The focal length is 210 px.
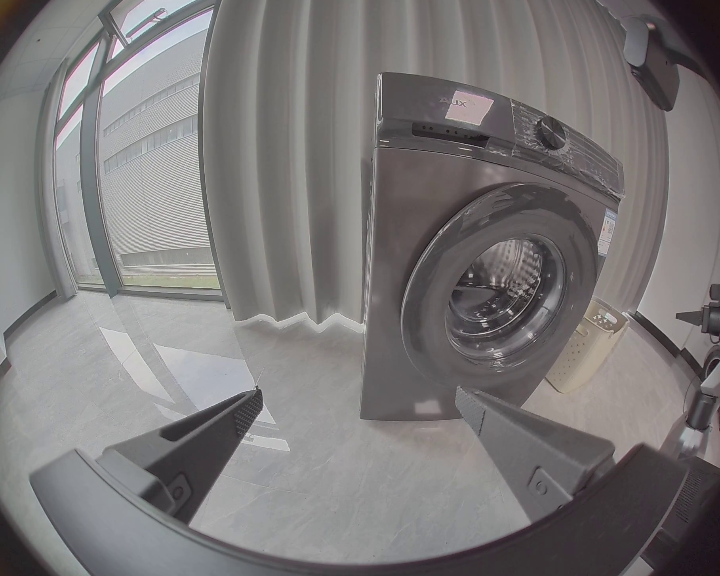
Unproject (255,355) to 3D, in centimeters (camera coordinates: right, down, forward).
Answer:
(-45.3, 29.6, 80.9)

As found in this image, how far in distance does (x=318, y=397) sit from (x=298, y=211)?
71.5 cm

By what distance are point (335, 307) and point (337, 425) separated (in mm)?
570

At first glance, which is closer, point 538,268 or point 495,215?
point 495,215

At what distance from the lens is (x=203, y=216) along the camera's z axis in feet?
3.079

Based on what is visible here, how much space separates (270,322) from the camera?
3.369 feet

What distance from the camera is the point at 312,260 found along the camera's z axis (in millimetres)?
849

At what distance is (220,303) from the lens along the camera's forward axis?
1166 mm

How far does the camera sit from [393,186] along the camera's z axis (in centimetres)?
28.3

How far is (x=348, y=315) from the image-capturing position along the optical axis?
101.0cm

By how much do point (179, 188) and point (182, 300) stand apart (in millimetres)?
763

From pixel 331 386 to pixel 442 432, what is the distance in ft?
1.346

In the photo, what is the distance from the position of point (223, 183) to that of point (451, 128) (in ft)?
2.885

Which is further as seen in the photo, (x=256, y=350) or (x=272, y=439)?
(x=256, y=350)

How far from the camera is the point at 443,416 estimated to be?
0.561 metres

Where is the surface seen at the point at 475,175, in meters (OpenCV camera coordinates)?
(0.177, -0.172, 0.265)

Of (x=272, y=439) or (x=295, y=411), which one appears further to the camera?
(x=295, y=411)

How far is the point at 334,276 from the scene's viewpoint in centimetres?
94.1

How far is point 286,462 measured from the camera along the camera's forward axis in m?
0.442

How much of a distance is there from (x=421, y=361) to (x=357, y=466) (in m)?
0.371

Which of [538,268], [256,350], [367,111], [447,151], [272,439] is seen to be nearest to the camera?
[447,151]

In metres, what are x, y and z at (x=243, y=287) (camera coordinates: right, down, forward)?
(-0.582, -0.004, 0.940)

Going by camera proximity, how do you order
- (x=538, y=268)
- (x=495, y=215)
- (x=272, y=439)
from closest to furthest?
(x=495, y=215)
(x=538, y=268)
(x=272, y=439)
